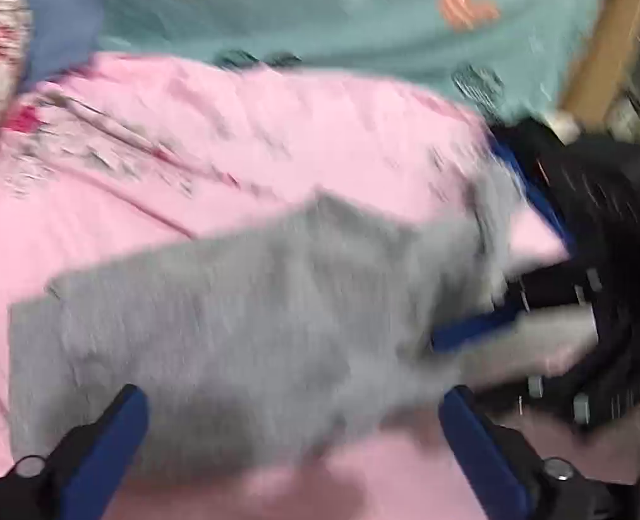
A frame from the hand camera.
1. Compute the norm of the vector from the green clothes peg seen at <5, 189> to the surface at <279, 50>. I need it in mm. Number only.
Not in view
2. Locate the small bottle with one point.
Not found
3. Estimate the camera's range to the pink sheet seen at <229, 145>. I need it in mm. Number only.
432
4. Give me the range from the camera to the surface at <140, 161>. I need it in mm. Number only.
370
